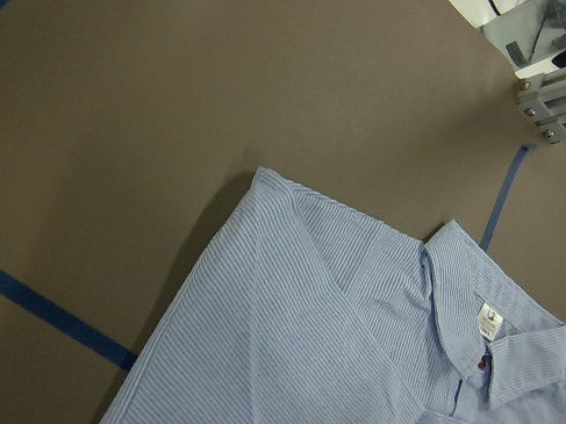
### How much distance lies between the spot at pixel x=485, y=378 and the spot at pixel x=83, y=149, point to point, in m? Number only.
0.363

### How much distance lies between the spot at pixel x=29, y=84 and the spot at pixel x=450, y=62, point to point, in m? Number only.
0.352

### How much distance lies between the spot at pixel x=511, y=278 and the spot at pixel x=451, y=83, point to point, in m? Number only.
0.185

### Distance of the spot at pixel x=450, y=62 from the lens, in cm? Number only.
48.4

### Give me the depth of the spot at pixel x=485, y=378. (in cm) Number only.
45.7

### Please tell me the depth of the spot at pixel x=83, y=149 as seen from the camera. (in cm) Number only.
31.1

